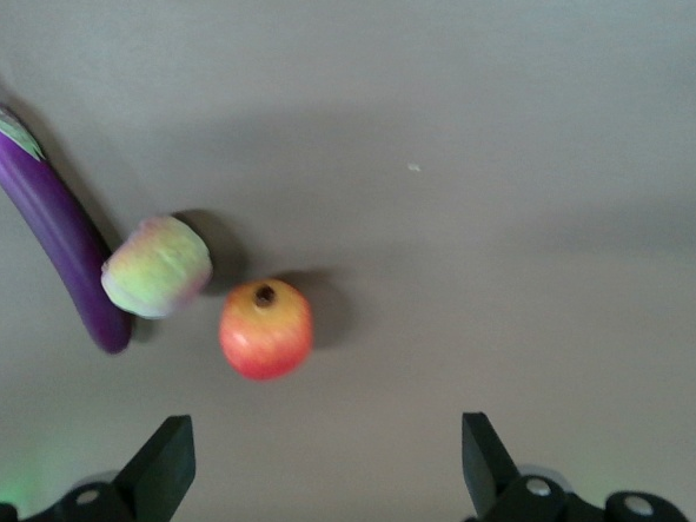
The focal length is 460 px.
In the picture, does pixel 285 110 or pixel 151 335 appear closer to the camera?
pixel 285 110

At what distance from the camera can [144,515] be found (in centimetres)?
11.6

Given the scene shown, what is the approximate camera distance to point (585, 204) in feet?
1.061

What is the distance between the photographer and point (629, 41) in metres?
0.279

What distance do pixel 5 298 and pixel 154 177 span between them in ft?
0.685

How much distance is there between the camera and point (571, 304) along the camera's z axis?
1.169 feet

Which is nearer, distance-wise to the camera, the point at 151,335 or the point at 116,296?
the point at 116,296

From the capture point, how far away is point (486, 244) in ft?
1.137

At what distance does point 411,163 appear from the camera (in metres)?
0.329

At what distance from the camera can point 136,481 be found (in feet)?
0.378

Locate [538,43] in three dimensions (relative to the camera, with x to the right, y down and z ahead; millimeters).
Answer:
(123, -140, 286)

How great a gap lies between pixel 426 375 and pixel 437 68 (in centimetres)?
25.1

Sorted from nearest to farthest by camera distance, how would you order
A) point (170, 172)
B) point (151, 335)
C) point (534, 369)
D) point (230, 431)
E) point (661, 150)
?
point (661, 150)
point (170, 172)
point (534, 369)
point (151, 335)
point (230, 431)

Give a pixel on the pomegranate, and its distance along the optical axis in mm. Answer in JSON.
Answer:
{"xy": [267, 328], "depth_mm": 335}

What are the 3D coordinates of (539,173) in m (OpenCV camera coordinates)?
(0.137, -0.062, 0.319)

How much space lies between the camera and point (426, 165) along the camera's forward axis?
329 mm

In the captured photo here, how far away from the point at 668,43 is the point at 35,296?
539 millimetres

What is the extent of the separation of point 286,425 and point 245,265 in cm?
17.4
